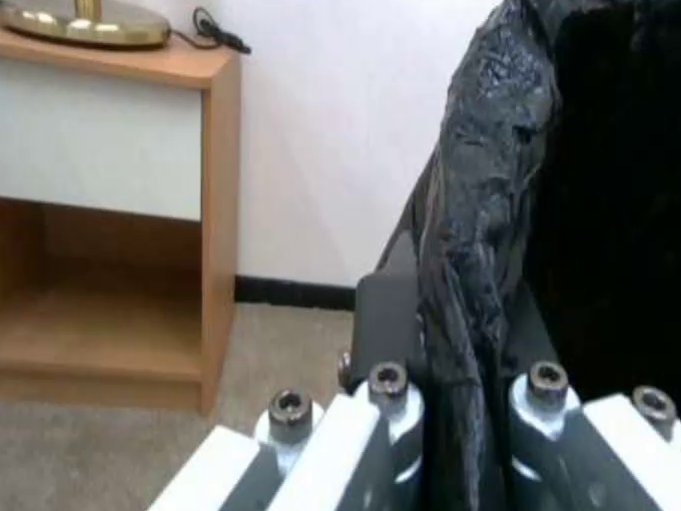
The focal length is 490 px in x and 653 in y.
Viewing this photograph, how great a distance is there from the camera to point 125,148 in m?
0.719

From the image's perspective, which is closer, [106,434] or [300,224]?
[106,434]

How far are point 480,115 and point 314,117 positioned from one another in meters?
0.962

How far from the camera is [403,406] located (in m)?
0.090

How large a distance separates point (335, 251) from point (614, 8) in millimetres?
1003

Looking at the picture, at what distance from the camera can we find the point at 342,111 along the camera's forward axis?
1045mm

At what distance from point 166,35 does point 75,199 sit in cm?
24.7

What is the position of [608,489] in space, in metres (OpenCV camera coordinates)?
(0.040, 0.026, 0.068)

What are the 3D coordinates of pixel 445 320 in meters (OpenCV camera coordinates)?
(0.020, 0.009, 0.093)

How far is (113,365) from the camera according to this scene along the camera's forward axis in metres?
0.836

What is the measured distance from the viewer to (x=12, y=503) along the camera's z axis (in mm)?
706

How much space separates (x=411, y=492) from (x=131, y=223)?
3.568 feet

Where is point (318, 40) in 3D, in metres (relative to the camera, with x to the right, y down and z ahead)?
(-0.041, -0.327, 1.005)

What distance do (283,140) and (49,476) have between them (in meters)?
0.608

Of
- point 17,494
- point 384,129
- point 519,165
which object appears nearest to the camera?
point 519,165

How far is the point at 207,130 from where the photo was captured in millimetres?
726

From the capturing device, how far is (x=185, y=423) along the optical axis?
33.34 inches

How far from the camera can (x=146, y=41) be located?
2.555 ft

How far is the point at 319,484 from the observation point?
0.234ft

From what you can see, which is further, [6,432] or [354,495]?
[6,432]

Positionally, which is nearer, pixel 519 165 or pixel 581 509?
pixel 581 509

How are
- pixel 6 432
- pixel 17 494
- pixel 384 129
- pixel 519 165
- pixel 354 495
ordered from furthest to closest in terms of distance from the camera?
pixel 384 129
pixel 6 432
pixel 17 494
pixel 519 165
pixel 354 495

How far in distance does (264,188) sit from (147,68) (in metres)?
0.415
